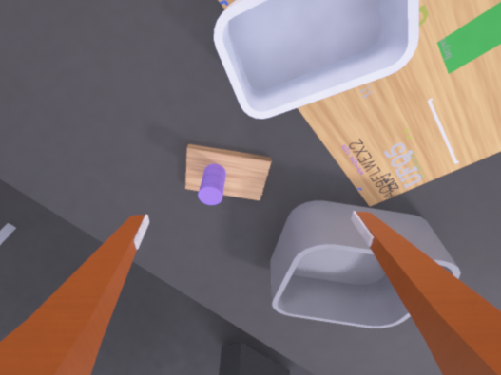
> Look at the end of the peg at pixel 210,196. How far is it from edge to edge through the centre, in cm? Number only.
3
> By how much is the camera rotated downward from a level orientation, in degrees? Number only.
50
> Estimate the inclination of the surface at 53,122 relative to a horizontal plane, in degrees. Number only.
0
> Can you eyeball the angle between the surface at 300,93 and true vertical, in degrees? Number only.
1
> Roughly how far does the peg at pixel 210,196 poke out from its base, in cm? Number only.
4
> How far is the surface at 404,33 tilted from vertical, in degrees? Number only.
2
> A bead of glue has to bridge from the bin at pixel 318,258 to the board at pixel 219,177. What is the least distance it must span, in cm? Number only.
5
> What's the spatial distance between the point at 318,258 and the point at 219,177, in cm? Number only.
25
